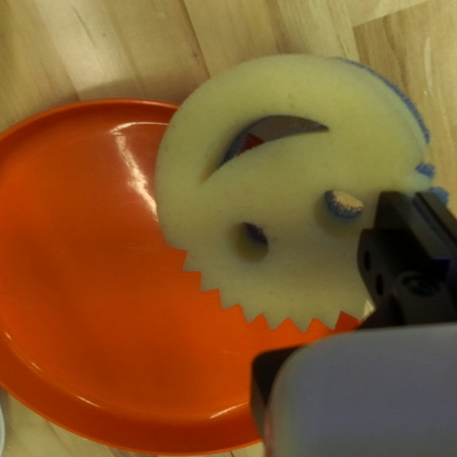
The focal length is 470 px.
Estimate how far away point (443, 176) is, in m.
0.249
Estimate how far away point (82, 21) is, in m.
0.235
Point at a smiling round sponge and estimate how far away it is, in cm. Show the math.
Pixel: (267, 213)
Opposite edges: (222, 302), (348, 61)
Size in the image = √((348 − 222)² + (302 − 61)²) = 272 px
Actual size ≈ 9.8 cm
Distance from the camera = focal length × actual size / size in the image = 470 × 9.8 / 272 = 16.9 cm
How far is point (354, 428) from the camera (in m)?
0.065
